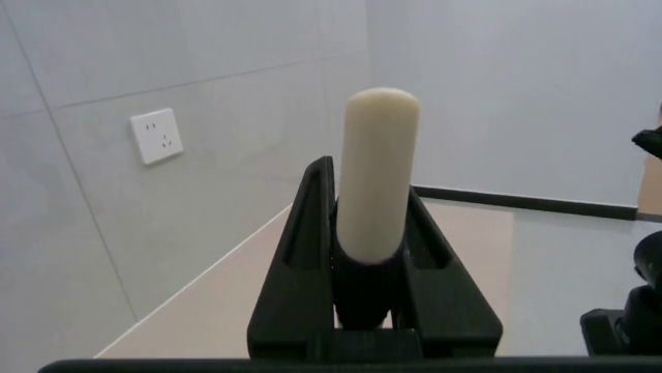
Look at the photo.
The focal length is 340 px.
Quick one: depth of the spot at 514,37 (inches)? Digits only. 59.3
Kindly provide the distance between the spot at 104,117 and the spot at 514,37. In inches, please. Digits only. 64.7
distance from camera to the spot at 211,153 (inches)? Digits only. 27.9
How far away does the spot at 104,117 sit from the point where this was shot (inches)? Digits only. 20.6
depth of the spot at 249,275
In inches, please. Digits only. 29.0
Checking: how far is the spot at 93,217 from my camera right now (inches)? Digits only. 20.5
